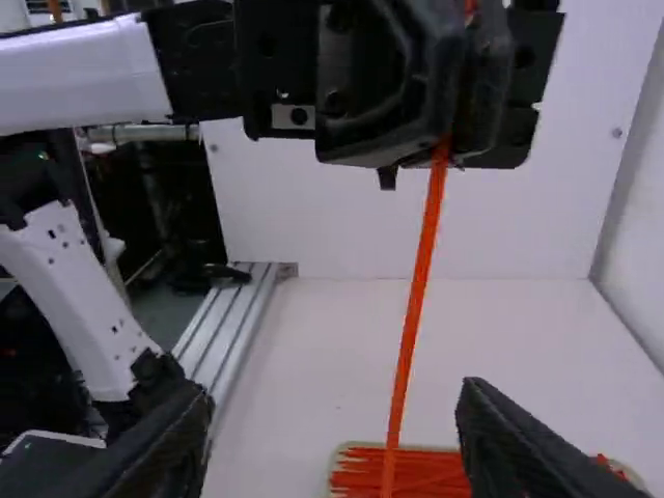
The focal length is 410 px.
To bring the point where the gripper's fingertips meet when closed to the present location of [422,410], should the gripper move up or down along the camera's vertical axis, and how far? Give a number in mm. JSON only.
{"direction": "down", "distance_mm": 195}

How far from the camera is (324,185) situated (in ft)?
2.654

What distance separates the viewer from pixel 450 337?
2.379 feet

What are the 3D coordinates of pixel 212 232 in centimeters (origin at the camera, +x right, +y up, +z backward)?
(-58.6, 10.1, -197.1)

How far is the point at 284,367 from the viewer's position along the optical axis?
0.683 metres

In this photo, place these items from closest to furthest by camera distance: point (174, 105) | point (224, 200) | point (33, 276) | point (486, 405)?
point (486, 405)
point (174, 105)
point (33, 276)
point (224, 200)

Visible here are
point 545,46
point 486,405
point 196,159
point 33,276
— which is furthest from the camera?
point 196,159

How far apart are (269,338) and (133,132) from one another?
4.621ft

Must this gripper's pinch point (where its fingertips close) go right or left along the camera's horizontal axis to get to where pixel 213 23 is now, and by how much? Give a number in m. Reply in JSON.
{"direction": "left", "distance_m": 0.059}

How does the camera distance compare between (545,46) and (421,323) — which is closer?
(545,46)

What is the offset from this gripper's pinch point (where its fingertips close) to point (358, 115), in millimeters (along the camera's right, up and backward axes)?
(6, 72, -15)

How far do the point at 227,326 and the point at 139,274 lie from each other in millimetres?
1710

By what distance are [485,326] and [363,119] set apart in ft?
2.349

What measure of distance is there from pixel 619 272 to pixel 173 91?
85.7cm

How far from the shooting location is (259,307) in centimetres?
77.8

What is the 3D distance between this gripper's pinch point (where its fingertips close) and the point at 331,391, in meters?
0.569

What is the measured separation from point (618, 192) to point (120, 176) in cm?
198.5

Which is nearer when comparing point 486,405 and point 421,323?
point 486,405

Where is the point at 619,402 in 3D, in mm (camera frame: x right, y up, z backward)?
(419, -217, -588)

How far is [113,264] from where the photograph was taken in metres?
1.055

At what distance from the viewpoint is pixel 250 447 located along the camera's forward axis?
0.555 m

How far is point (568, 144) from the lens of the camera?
72.5 centimetres

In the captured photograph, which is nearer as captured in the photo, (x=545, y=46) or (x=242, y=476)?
(x=545, y=46)

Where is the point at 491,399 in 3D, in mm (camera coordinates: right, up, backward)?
(31, -28, -79)

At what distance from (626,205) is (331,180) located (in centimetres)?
56.1

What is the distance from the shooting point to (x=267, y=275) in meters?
0.872

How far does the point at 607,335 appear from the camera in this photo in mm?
708
